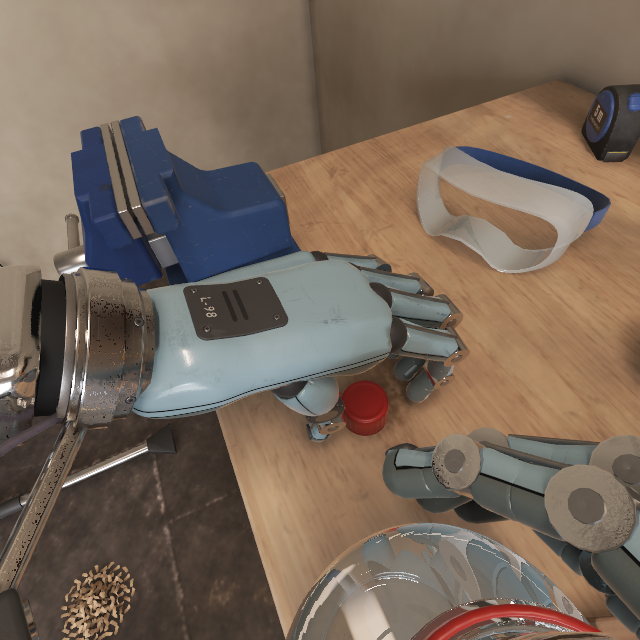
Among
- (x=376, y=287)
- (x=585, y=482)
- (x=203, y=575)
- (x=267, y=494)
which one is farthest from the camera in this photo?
(x=203, y=575)

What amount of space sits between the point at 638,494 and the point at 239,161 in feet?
5.381

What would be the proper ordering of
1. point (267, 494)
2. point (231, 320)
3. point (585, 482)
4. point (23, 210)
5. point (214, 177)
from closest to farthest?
point (585, 482), point (231, 320), point (267, 494), point (214, 177), point (23, 210)

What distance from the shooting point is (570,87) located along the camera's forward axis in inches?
22.88

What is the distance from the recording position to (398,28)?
2.982 feet

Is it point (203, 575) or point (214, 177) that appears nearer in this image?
point (214, 177)

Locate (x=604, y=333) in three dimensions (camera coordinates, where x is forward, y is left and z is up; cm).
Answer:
(32.3, -23.0, -1.1)

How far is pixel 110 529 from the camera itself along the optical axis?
1089mm

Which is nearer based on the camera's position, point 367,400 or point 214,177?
point 367,400

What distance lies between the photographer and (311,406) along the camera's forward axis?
0.194 meters

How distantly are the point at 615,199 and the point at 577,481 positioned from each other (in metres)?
0.451

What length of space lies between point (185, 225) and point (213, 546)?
39.10 inches

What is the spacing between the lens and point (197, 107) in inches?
53.08

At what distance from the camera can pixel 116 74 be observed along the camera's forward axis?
3.916 ft

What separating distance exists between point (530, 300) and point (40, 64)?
4.611ft

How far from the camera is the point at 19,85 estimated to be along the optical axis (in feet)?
3.677

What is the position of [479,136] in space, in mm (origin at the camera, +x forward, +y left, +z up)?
(520, -208, 239)

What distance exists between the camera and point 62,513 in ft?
3.693

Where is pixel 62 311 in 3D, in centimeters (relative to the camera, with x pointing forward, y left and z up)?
(14.0, 9.0, 0.3)

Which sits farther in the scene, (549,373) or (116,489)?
(116,489)

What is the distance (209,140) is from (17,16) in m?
0.577

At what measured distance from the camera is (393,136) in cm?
53.8

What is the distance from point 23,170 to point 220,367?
1.513 m
